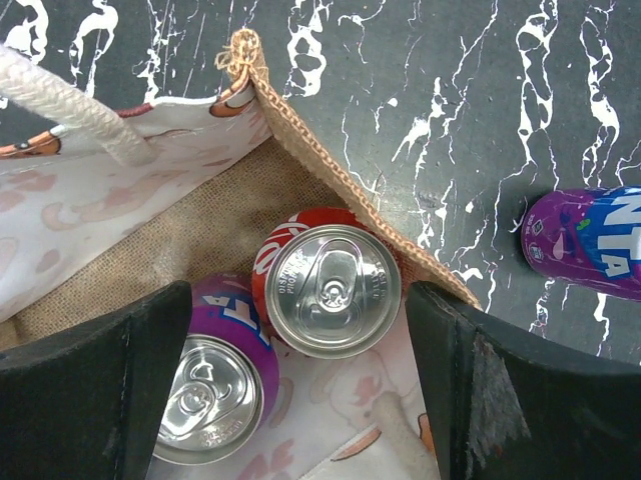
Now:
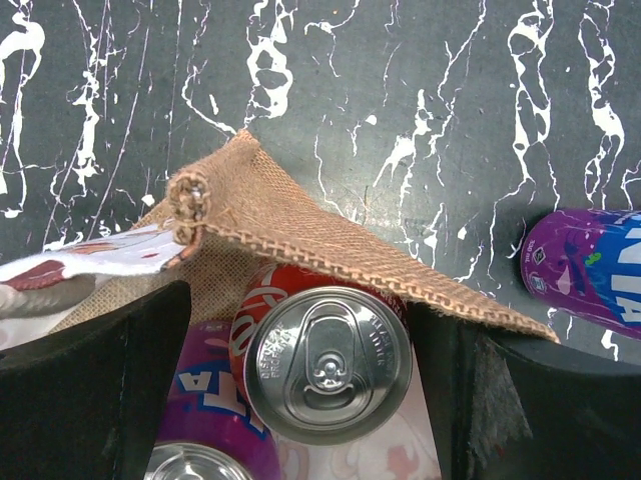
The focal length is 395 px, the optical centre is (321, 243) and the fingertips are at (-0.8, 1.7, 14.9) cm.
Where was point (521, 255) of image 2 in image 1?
[522, 229]
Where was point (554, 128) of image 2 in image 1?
[555, 117]
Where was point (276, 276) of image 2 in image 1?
[301, 215]
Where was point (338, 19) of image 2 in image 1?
[367, 13]
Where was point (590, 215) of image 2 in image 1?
[585, 192]
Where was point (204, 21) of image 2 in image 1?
[252, 10]
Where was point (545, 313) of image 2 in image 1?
[542, 285]
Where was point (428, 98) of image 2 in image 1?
[443, 85]
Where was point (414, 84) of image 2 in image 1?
[431, 72]
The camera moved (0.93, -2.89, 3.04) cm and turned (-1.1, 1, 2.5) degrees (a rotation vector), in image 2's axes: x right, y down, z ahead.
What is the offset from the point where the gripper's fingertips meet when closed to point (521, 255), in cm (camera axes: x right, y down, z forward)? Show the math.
Same point in image 1: (522, 229)
Lens distortion: small
Without the rotation = (522, 229) rotated by (1.1, -1, -2.5) degrees = (513, 213)
Shift in y = 213 - 255 = -42 px
Pixels from centre = 213 - 243 = -30 px
Depth = (focal length * move down - pixels from centre * move ahead) / shift = (395 * (-2.89) - (-30) * 3.04) / (-42) = (-1141.55 - (-91.2)) / (-42) = -1050.35 / (-42) = 25.0 cm
Right of the camera = (x - centre x) * depth / focal length = (521 - 321) * 25.0 / 395 = 12.7 cm
Down from the camera = (y - centre y) * depth / focal length = (255 - 243) * 25.0 / 395 = 0.8 cm
From the fingertips = (right, down, depth) - fingertips = (12.7, 0.8, 25.0) - (-0.8, 1.7, 14.9) = (13.5, -0.9, 10.1) cm
Between the fingers? no
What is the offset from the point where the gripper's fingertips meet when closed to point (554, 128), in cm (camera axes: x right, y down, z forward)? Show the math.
Same point in image 1: (555, 117)
Lens distortion: small
Without the rotation = (555, 117) rotated by (1.1, -1, -2.5) degrees = (541, 100)
Shift in y = 100 - 128 = -28 px
Pixels from centre = 100 - 243 = -143 px
Depth = (focal length * move down - pixels from centre * move ahead) / shift = (395 * (-2.89) - (-143) * 3.04) / (-28) = (-1141.55 - (-434.72)) / (-28) = -706.83 / (-28) = 25.2 cm
Right of the camera ≈ 15.1 cm
Down from the camera ≈ -7.5 cm
From the fingertips = (right, down, depth) - fingertips = (15.1, -7.5, 25.2) - (-0.8, 1.7, 14.9) = (15.9, -9.2, 10.3) cm
Between the fingers? no
